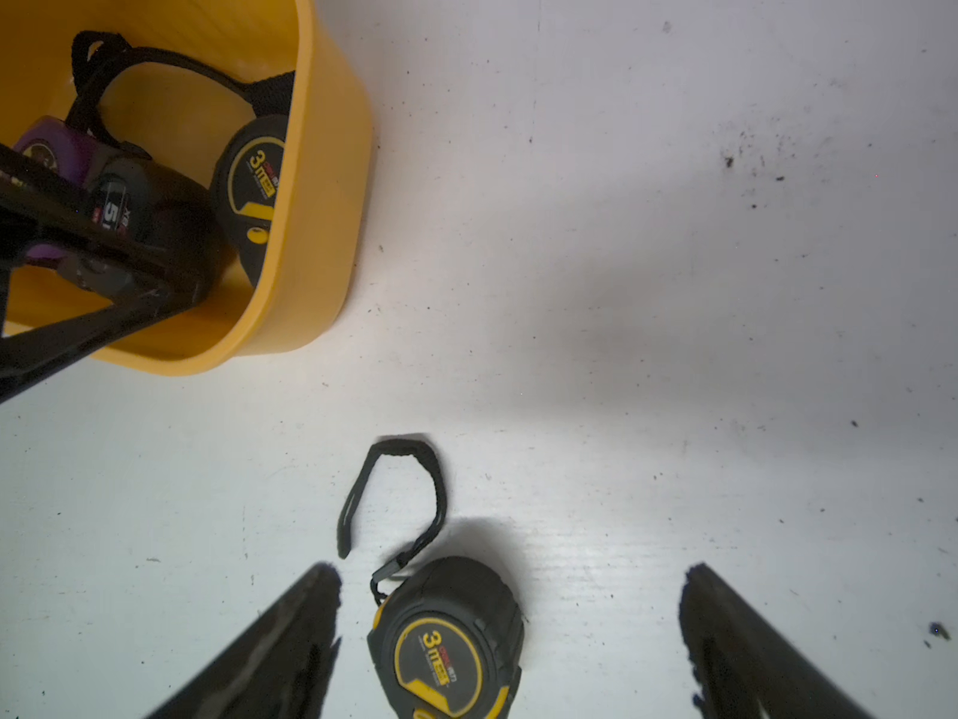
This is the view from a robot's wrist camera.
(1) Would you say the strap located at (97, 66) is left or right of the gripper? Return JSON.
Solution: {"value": "left"}
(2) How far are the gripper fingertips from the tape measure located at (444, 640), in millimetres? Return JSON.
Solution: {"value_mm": 86}
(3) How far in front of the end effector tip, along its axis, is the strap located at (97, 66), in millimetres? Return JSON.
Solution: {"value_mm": 222}
